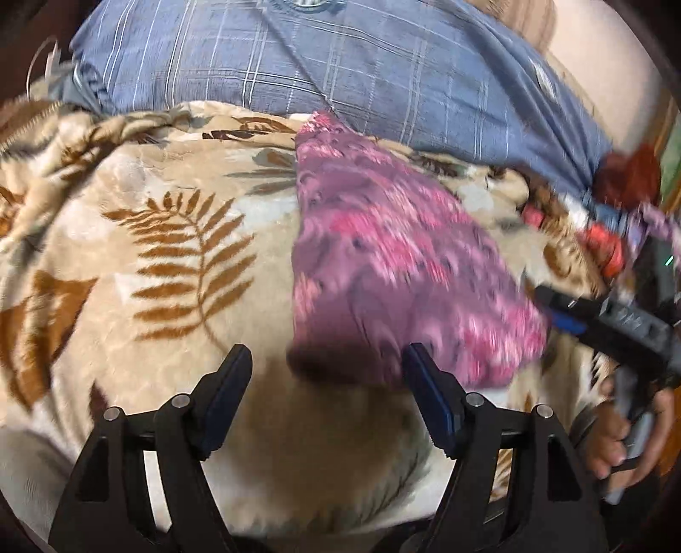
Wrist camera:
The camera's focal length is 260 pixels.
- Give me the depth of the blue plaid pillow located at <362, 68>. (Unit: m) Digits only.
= 0.337
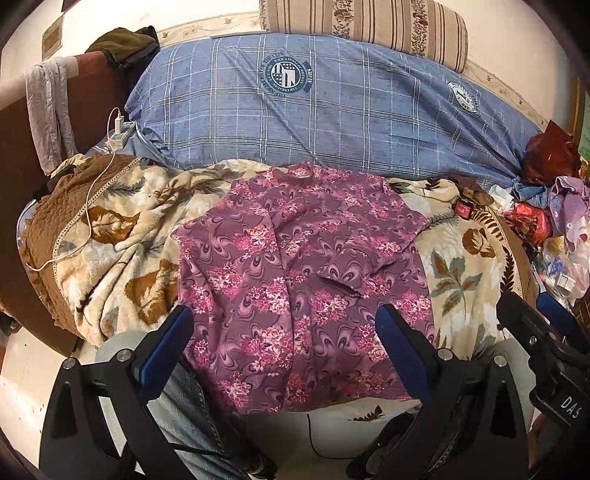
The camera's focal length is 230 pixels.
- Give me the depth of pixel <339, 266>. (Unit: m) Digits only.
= 0.310
